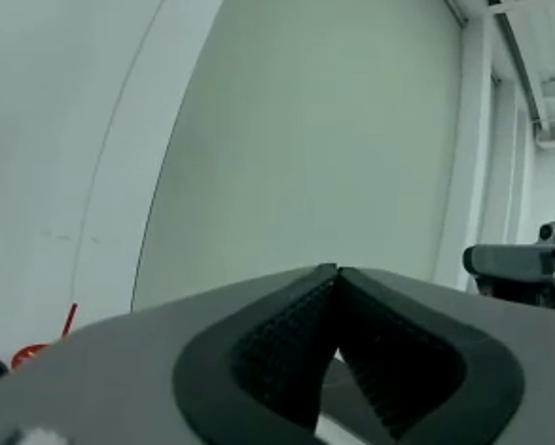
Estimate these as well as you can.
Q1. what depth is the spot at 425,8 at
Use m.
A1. 1.021m or so.

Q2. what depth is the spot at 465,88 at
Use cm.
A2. Approximately 135.7cm.

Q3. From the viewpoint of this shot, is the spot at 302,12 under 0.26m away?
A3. Nope.

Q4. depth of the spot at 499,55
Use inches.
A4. It's 62.2in away.

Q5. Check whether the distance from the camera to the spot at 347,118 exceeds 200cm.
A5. Nope.

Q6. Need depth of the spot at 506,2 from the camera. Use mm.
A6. The depth is 1083mm.

